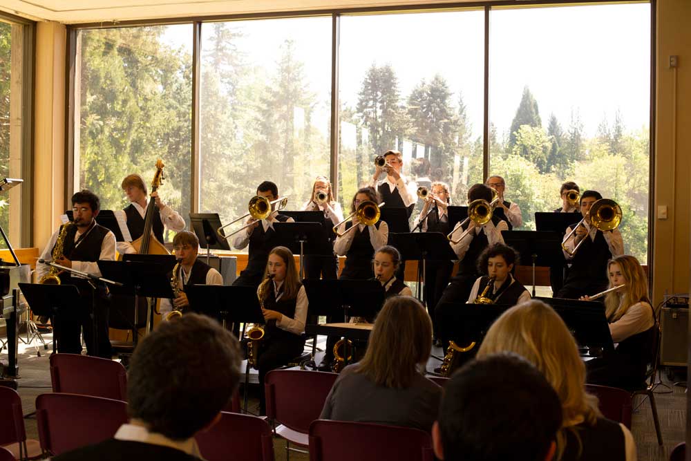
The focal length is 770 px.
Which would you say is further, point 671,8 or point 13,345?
point 671,8

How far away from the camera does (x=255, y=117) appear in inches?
382

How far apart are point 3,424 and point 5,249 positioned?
7.03m

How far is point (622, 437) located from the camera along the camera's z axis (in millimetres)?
1996

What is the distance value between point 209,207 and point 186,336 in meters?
8.66

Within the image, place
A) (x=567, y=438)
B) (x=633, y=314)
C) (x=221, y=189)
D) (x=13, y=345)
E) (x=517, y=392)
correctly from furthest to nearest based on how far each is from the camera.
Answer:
(x=221, y=189), (x=13, y=345), (x=633, y=314), (x=567, y=438), (x=517, y=392)

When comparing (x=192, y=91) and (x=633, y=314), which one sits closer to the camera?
(x=633, y=314)

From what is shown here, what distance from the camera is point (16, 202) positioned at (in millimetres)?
9961

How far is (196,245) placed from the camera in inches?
252

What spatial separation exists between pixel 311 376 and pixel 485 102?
235 inches

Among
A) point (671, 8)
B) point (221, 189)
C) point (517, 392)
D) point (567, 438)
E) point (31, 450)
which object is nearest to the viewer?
point (517, 392)

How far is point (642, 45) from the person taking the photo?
8383 millimetres

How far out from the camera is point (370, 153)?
366 inches

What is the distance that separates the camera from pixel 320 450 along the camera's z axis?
107 inches

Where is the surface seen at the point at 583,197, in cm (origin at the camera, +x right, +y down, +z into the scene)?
(221, -31, 710)

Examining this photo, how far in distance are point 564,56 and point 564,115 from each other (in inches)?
26.1

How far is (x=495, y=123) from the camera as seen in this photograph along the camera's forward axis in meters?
8.85

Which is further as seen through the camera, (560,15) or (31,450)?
(560,15)

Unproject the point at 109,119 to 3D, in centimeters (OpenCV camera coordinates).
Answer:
(-316, -148, 1027)

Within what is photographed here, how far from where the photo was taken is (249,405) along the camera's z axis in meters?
5.91

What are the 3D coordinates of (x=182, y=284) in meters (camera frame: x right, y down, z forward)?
(-1.34, 0.44, 6.30)

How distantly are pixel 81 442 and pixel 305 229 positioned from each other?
3974mm

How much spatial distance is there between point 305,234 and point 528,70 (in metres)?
3.64
